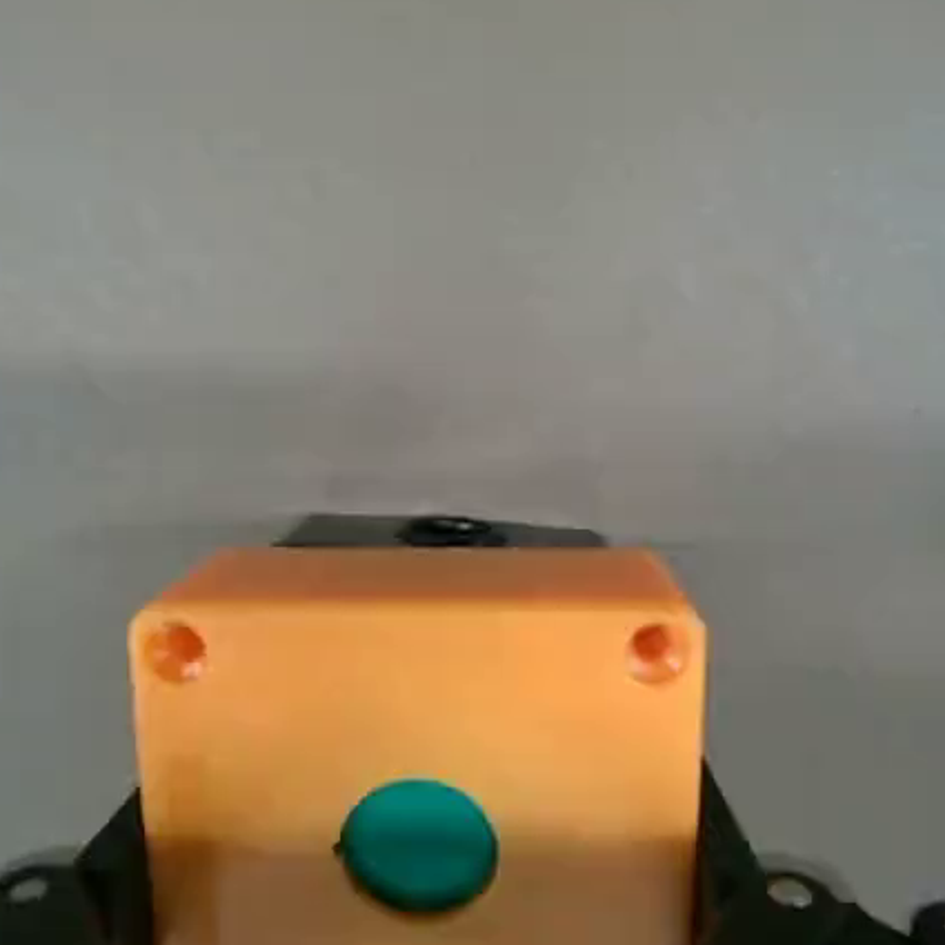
- What's the distance between the gripper's fingertips and the orange box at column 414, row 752, in centimeters? Leave out the unit.
= 4.3
- How far off is the green button from the hand's fingertips, in centimeters? Leave out the unit.
= 3.8
